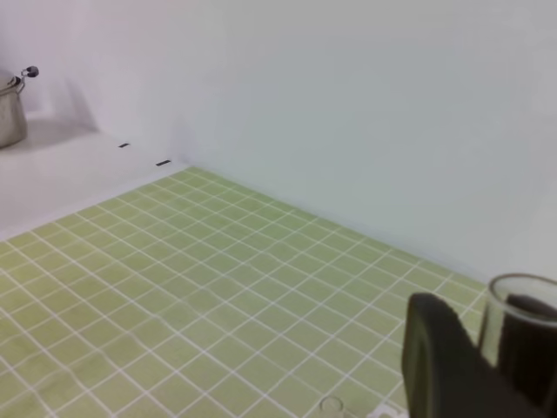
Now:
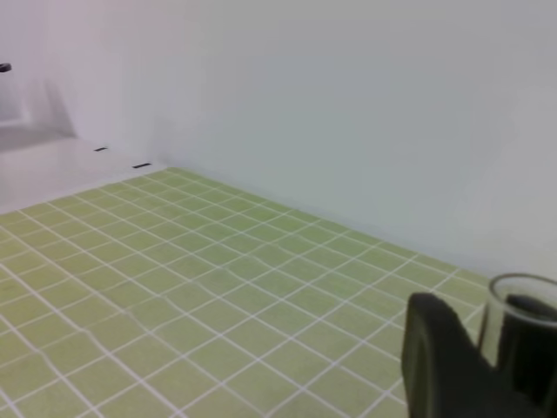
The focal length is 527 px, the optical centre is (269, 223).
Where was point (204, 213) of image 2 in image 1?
[224, 214]
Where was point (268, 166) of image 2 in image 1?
[274, 173]
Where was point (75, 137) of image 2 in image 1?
[98, 131]
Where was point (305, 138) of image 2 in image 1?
[305, 155]
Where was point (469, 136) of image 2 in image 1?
[429, 167]
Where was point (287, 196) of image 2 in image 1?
[290, 197]
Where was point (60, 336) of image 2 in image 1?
[139, 321]
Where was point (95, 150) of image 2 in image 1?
[119, 146]
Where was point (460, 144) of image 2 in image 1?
[423, 172]
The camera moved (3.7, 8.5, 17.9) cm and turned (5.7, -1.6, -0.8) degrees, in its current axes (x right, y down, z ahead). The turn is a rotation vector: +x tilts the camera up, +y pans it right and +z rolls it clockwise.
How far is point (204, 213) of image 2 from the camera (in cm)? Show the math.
Match in image 1: (224, 214)
Lens distortion: small
Corrected for the turn = (224, 214) rotated by (-5.7, 1.6, 0.8) degrees = (238, 266)
Disparity in y = 266 - 213 = 53 px
Pixels from centre = 266 - 223 = 43 px
Depth = (focal length · move down - pixels from centre · move ahead) / disparity = (527 · 8.5 - 43 · 17.9) / 53 = (4479.5 - 769.7) / 53 = 3709.8 / 53 = 70.0 cm
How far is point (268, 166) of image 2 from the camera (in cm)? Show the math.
Match in image 1: (274, 173)
Lens distortion: small
Corrected for the turn = (274, 173) rotated by (-5.7, 1.6, 0.8) degrees = (289, 226)
Disparity in y = 226 - 166 = 60 px
Pixels from centre = 226 - 223 = 3 px
Depth = (focal length · move down - pixels from centre · move ahead) / disparity = (527 · 8.5 - 3 · 17.9) / 60 = (4479.5 - 53.7) / 60 = 4425.8 / 60 = 73.8 cm
